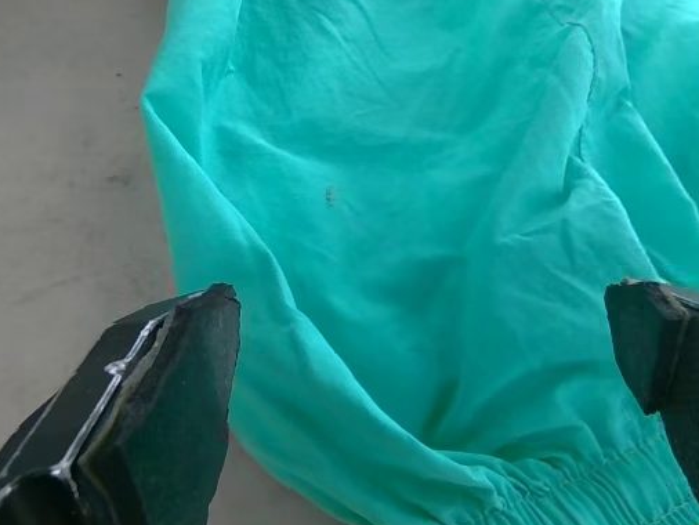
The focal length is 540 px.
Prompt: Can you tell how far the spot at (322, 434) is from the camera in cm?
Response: 12.1

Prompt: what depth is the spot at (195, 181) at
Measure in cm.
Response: 14.2

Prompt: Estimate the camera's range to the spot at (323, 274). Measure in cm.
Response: 16.3

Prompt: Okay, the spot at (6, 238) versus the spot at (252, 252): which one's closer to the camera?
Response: spot at (252, 252)

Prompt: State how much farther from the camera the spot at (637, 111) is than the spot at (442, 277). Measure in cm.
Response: 5.0

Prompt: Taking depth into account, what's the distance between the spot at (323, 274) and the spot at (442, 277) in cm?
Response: 3.6

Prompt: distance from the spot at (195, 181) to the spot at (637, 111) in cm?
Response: 17.9

